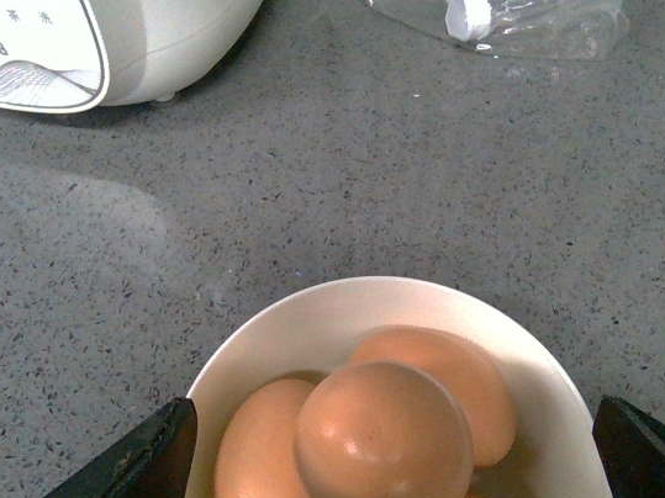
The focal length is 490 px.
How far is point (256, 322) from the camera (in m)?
0.152
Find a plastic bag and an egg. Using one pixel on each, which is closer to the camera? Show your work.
Plastic bag: pixel (559, 30), depth ≈ 30.1 cm
Egg: pixel (384, 456), depth ≈ 9.7 cm
Compare the depths: 9.7 < 30.1
Closer: egg
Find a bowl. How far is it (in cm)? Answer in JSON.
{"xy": [307, 332], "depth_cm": 16.2}
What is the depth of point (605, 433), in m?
0.098
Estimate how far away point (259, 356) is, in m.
0.156
